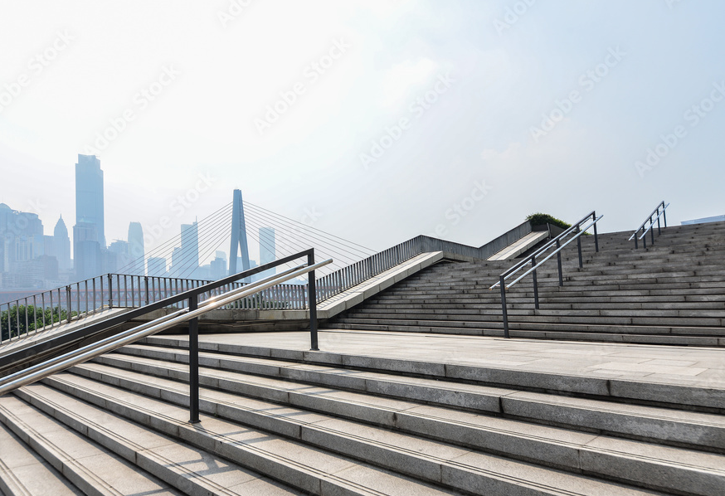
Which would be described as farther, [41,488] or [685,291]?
[685,291]

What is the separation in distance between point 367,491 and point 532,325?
552 centimetres

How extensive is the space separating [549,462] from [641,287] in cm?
653

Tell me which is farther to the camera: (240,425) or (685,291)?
(685,291)

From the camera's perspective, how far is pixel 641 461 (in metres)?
2.08

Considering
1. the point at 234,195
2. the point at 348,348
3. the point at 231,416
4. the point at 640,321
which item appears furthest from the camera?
the point at 234,195

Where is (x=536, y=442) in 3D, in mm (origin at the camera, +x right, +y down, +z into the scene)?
(914, 1028, 2391)

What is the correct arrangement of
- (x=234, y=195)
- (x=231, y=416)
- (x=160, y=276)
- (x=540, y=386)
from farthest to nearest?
(x=234, y=195) → (x=160, y=276) → (x=231, y=416) → (x=540, y=386)

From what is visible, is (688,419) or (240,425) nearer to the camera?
(688,419)

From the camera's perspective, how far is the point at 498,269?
11000 mm

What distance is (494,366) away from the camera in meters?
3.48

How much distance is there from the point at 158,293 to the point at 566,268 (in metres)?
9.69

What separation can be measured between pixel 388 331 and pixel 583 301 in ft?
11.3

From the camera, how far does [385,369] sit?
3.87 meters

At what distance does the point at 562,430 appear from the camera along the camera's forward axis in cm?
259

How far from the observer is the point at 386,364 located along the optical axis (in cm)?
387

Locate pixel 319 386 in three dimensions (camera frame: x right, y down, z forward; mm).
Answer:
(-367, 1190, 3830)

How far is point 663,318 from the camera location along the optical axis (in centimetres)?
641

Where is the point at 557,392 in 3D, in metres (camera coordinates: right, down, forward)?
(1.28, 0.96, 3.00)

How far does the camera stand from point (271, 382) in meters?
4.11

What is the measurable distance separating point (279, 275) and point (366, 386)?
1.28 metres

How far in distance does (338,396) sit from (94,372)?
396 centimetres

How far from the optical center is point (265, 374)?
4.36 meters
